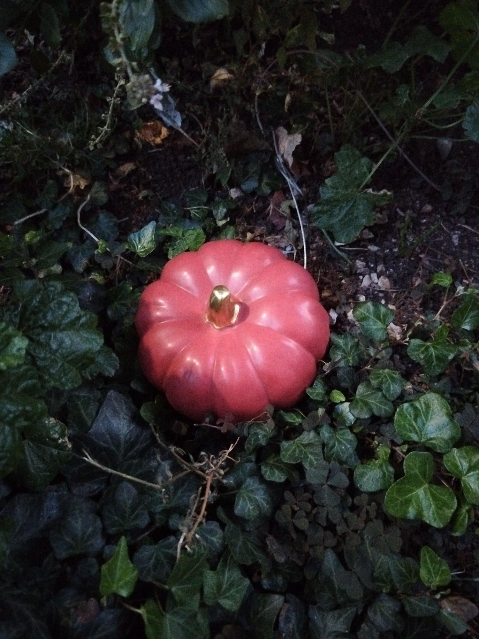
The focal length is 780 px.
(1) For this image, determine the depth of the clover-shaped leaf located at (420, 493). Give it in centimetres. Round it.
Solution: approximately 58cm
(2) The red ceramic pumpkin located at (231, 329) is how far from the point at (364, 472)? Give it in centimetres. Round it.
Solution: approximately 15cm
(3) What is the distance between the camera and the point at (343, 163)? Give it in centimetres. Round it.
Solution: approximately 71cm
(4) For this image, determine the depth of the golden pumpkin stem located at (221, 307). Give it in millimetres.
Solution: approximately 614mm
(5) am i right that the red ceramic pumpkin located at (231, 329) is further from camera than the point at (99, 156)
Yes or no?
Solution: no
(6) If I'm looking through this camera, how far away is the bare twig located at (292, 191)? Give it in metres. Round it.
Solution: approximately 0.75m
